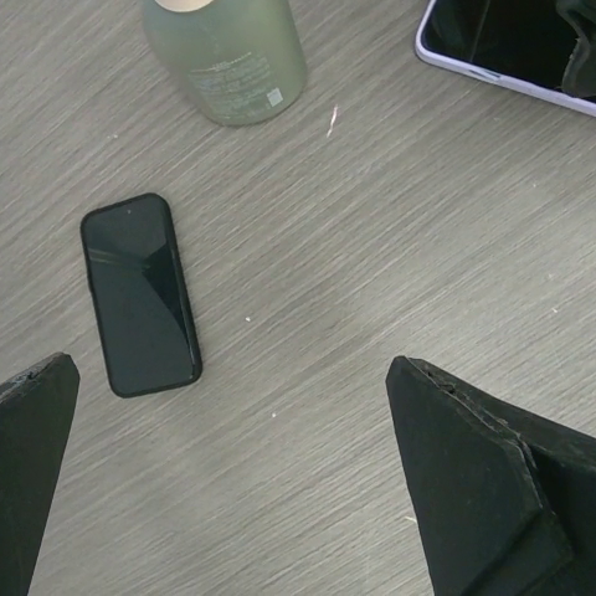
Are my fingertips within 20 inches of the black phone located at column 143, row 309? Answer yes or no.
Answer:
yes
